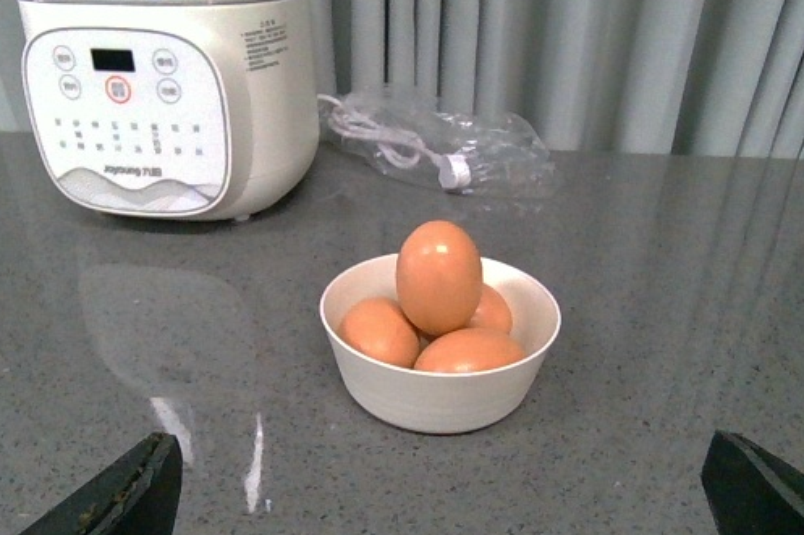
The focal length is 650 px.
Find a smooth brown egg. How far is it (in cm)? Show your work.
Location: (461, 351)
Endpoints: (423, 350), (523, 350)
Size in the image = 523 - 423 = 100 px
Real size ≈ 4.7 cm
Distance from the camera = focal length × real size / size in the image = 650 × 4.7 / 100 = 30.6 cm
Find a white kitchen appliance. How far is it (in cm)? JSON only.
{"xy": [167, 65], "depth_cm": 42.5}
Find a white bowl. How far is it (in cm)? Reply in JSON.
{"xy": [429, 403], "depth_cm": 28.7}
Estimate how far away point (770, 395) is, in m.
0.338
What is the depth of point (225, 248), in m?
0.485
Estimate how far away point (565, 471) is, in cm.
28.8
